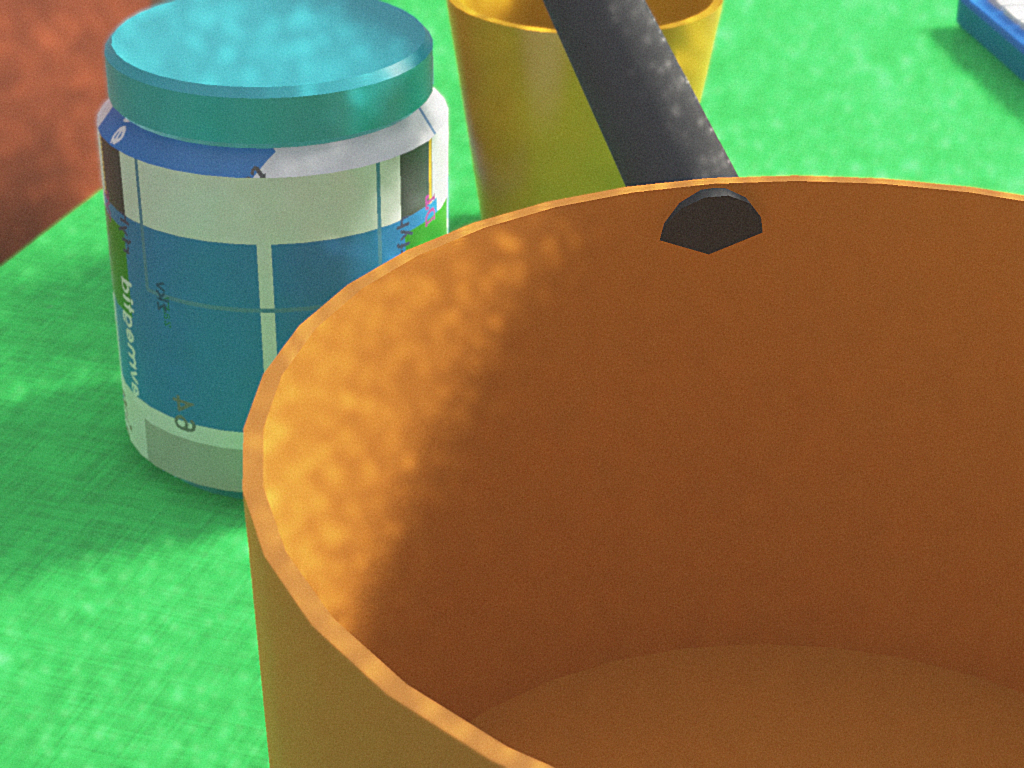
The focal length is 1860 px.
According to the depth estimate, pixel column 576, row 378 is 37.6 cm from the camera.
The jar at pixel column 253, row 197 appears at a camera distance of 43.0 cm.
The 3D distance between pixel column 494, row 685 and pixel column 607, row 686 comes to 2.6 cm.
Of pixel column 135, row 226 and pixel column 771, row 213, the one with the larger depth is pixel column 135, row 226.
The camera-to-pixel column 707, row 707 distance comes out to 40.0 cm.
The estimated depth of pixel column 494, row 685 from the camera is 39.7 cm.
